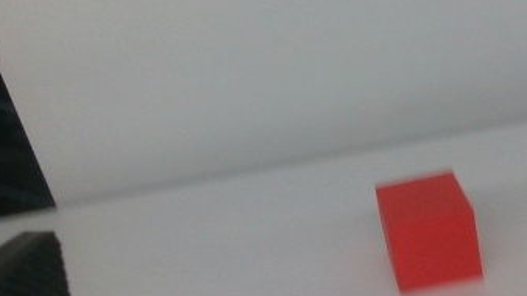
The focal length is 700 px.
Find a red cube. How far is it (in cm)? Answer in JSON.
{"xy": [424, 206], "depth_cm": 40.1}
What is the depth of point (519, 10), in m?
0.597
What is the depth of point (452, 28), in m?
0.600
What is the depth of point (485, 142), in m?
0.554
